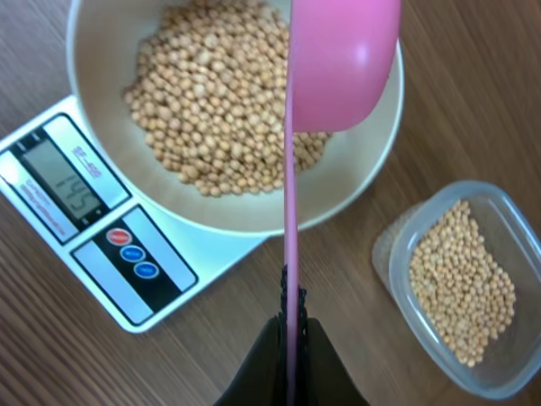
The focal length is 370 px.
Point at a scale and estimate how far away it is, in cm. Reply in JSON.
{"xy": [143, 258], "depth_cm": 24.6}
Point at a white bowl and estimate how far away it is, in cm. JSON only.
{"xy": [111, 23], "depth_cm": 18.2}
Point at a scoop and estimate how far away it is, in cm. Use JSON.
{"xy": [344, 29], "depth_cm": 11.1}
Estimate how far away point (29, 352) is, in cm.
24.4
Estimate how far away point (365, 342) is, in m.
0.319
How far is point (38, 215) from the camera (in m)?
0.231
